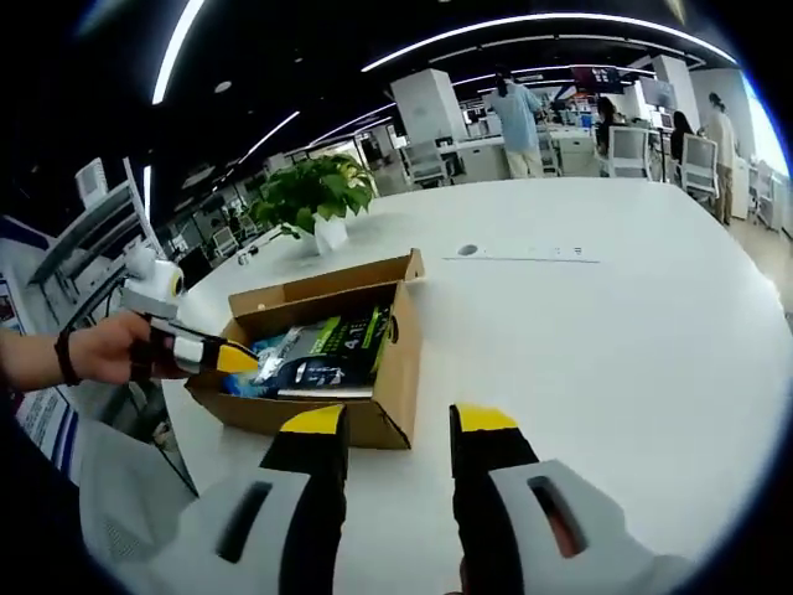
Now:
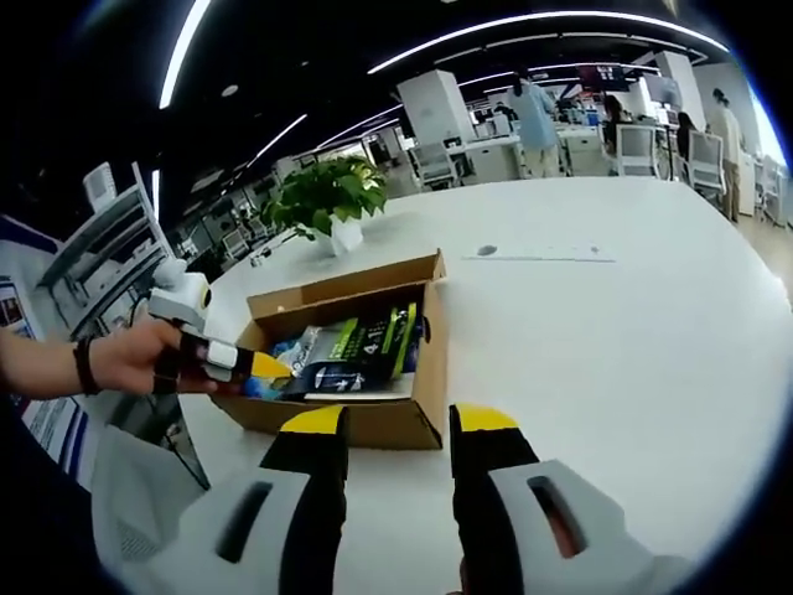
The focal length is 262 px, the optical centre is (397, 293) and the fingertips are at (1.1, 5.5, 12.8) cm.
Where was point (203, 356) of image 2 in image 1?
[171, 348]
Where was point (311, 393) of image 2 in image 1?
[284, 389]
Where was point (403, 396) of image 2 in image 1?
[367, 394]
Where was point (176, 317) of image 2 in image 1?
[147, 312]
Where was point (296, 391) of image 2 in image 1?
[271, 388]
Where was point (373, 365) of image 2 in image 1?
[353, 360]
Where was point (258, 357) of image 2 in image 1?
[224, 351]
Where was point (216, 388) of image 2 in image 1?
[188, 381]
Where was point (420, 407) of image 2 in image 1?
[381, 406]
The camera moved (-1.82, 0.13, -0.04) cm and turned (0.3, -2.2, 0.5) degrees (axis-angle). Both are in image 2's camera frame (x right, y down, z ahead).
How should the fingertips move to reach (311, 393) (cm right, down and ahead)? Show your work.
Same point in image 1: (284, 389)
Lens distortion: too large to triangulate
Estimated depth ≈ 23.3 cm
Right of the camera ≈ -8.4 cm
Down from the camera ≈ 9.9 cm
Offset = (right, down, depth) − fingertips = (-8.4, 9.9, 23.3) − (1.1, 5.5, 12.8) = (-9.5, 4.4, 10.5) cm
Between the fingers? no
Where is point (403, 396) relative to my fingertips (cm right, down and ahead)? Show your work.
Same point in image 1: (367, 394)
Lens distortion: small
With the camera's turn undone = (367, 394) rotated by (-0.3, 2.2, -0.5) degrees = (378, 395)
Shift in x = 378 − 403 = -25 px
Pixels from centre = 378 − 397 = -19 px
Depth = (focal length × move right − pixels from centre × move ahead) / shift = (262 × (-1.82) − (-19) × (-0.04)) / (-25) = (-476.84 − 0.76) / (-25) = -477.6 / (-25) = 19.1 cm
Right of the camera ≈ 0.5 cm
Down from the camera ≈ 8.0 cm
Offset = (right, down, depth) − fingertips = (0.5, 8.0, 19.1) − (1.1, 5.5, 12.8) = (-0.6, 2.5, 6.3) cm
Between the fingers? no
